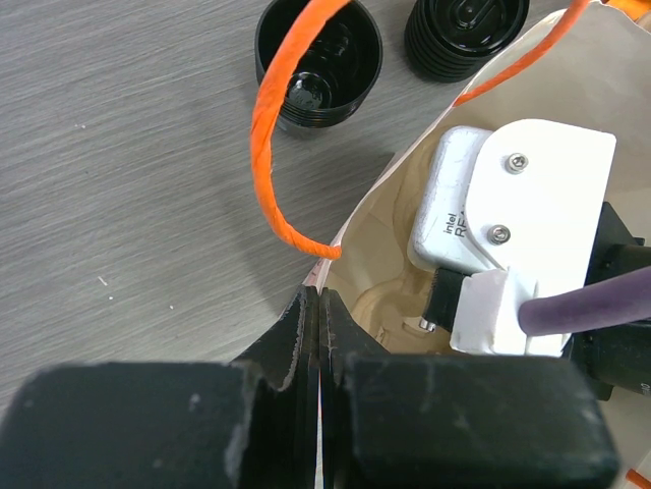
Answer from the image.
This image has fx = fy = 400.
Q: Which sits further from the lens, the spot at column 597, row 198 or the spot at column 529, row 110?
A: The spot at column 529, row 110.
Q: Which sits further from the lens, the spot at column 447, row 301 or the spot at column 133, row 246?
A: The spot at column 133, row 246.
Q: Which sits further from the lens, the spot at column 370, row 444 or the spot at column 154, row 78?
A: The spot at column 154, row 78.
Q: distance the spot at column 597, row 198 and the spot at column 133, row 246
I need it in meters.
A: 0.375 m.
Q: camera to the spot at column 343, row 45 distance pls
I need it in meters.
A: 0.312 m.
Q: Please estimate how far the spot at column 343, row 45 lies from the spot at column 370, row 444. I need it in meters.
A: 0.330 m.
